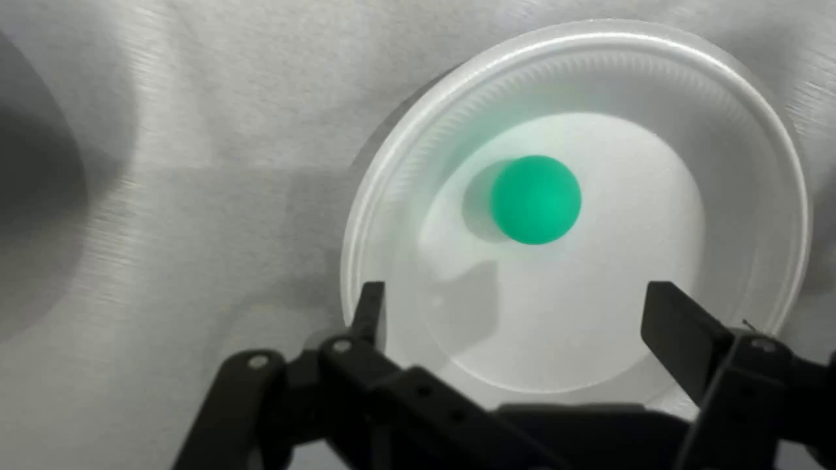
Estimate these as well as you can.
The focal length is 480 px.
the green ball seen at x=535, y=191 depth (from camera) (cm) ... 19.9
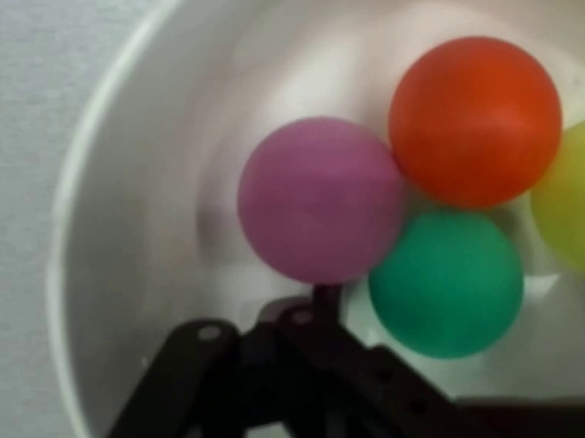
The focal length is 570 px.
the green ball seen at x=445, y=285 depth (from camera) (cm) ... 13.3
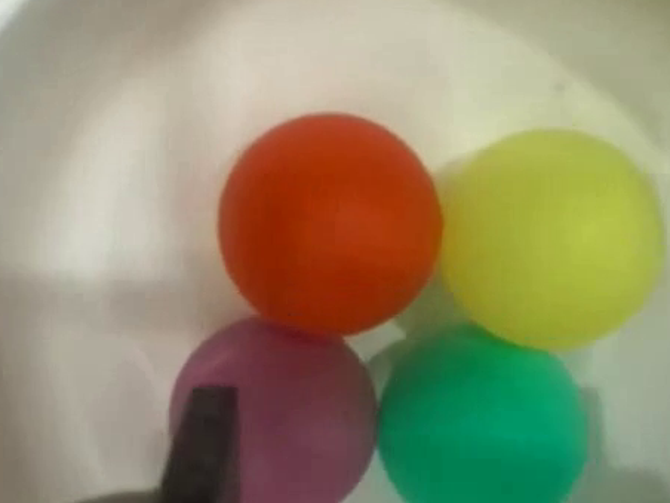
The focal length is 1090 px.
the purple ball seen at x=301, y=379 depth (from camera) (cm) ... 19.5
